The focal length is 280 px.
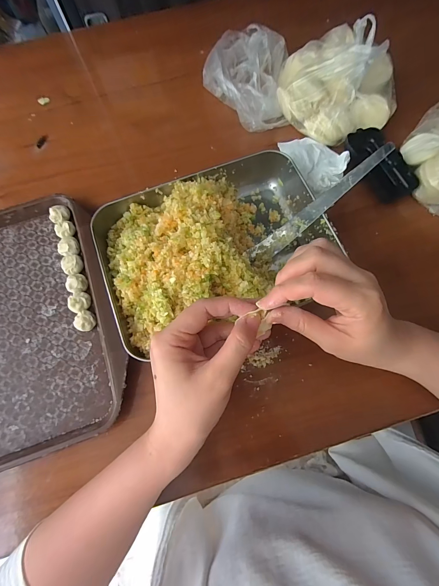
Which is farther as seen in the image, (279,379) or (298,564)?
(279,379)

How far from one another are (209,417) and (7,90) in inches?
23.97

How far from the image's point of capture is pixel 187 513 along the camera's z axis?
0.36m

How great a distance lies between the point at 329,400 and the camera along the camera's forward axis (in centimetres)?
30.1

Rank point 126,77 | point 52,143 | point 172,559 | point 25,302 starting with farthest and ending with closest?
1. point 126,77
2. point 52,143
3. point 25,302
4. point 172,559

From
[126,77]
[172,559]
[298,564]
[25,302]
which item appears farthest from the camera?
[126,77]

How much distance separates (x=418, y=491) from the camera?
0.31 m

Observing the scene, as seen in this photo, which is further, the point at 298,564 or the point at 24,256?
the point at 24,256

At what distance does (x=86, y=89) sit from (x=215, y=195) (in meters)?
0.34

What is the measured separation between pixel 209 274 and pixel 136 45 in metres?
0.58

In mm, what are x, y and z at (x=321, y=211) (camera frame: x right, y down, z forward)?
(116, -92, 322)

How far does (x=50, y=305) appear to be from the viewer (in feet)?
1.13

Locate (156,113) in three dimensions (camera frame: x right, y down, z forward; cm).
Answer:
(-9.8, -27.8, 44.0)

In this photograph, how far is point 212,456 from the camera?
287mm

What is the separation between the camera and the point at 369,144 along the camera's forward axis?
39.5 cm

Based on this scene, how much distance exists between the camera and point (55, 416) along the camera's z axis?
11.92 inches

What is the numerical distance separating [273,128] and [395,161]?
0.17 meters

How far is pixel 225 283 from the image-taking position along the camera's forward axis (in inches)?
11.79

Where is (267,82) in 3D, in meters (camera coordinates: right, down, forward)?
(0.071, -0.307, 0.413)

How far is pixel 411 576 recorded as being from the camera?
19.9 cm

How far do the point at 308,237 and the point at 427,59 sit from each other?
3.235 ft

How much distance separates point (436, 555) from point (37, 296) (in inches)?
17.62

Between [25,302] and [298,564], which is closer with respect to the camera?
[298,564]
